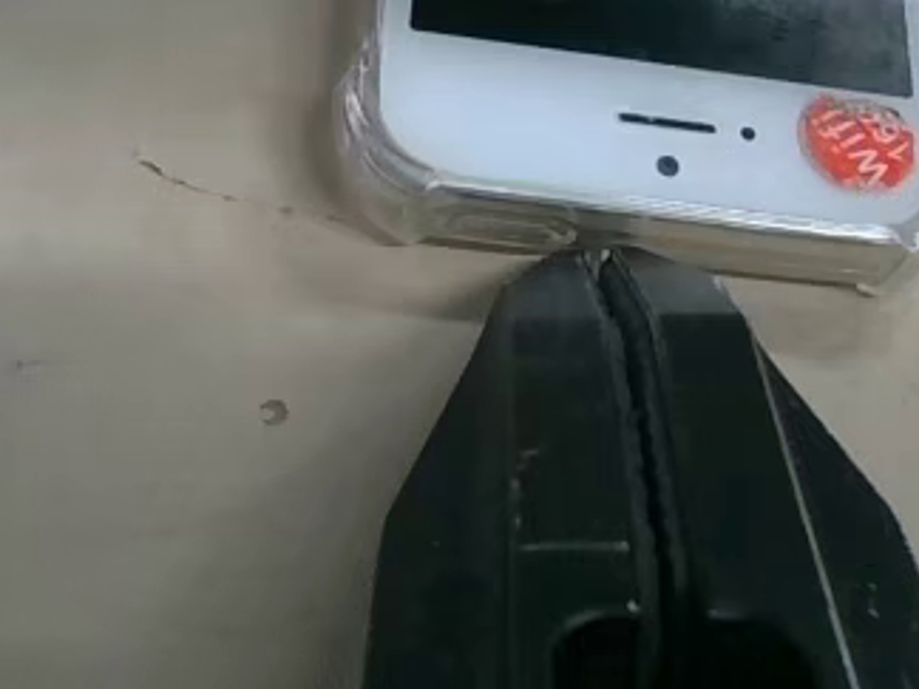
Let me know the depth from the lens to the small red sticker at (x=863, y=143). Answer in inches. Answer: 4 inches
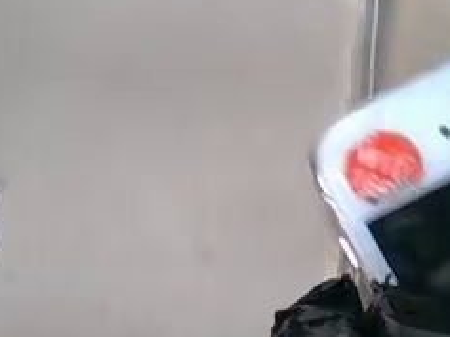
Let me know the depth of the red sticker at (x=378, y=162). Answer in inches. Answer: 4 inches
